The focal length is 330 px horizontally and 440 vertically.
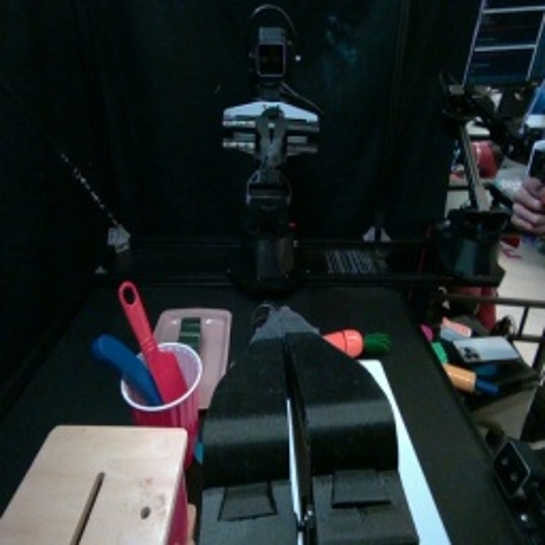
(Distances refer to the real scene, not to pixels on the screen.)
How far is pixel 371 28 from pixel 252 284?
0.565m

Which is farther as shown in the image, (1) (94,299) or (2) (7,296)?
(1) (94,299)

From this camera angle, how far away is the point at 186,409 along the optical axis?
1.394 ft

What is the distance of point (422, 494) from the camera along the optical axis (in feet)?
1.454

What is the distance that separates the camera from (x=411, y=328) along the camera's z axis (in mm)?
701

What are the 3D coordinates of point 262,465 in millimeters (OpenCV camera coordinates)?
(-2, 33, 76)

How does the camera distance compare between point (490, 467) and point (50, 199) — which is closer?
point (490, 467)

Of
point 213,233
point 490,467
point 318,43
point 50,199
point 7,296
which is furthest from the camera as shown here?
point 213,233

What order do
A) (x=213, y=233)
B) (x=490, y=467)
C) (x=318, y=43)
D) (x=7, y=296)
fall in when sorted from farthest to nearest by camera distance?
(x=213, y=233), (x=318, y=43), (x=7, y=296), (x=490, y=467)

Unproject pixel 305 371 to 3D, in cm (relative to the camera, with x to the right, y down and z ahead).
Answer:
(0.9, 2.0, 9.6)

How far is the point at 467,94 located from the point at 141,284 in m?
0.845

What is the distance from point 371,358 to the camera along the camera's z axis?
0.636m

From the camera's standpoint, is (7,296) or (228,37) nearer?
(7,296)

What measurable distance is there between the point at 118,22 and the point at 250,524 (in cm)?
97.1

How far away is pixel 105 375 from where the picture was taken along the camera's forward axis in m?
0.602

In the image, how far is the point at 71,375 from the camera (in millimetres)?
600

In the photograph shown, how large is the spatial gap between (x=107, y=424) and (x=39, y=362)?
8.18 inches

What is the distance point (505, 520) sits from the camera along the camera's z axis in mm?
422

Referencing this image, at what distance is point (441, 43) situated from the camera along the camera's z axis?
2.730 ft

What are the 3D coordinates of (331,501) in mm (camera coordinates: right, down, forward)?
(13, 36, 71)

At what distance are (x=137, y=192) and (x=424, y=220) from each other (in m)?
0.846

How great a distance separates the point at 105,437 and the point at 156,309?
42.9cm

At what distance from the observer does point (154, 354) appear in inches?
16.96
